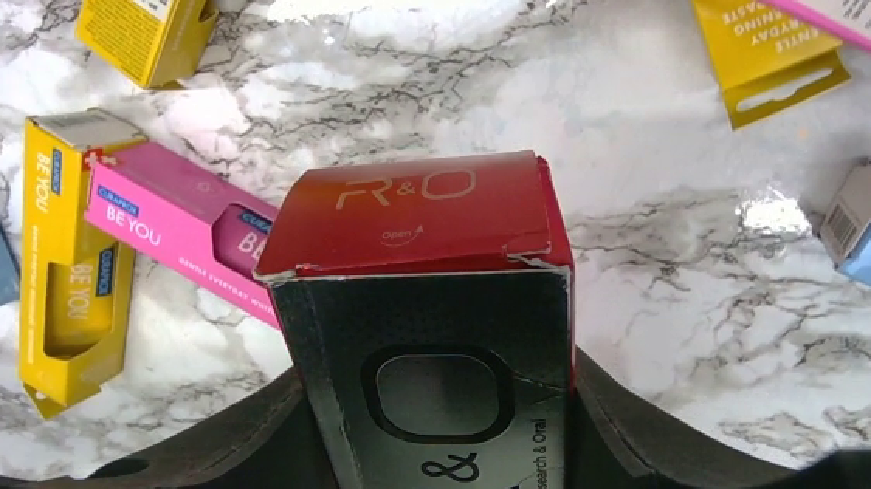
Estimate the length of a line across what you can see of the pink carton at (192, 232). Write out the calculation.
True size ≈ 4.8 cm
Endpoints: (172, 268), (223, 179)
Size in pixels = √((223 − 172)² + (268 − 179)²) = 103 px
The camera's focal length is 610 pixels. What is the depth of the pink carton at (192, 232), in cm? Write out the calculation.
Distance = focal length × true size / size in pixels = 610 × 4.8 / 103 = 28.4 cm
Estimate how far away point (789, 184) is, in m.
0.22
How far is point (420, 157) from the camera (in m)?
0.26
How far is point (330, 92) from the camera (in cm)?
25.7
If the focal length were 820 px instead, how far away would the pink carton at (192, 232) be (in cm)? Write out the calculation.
Distance = focal length × true size / size in pixels = 820 × 4.8 / 103 = 38.2 cm
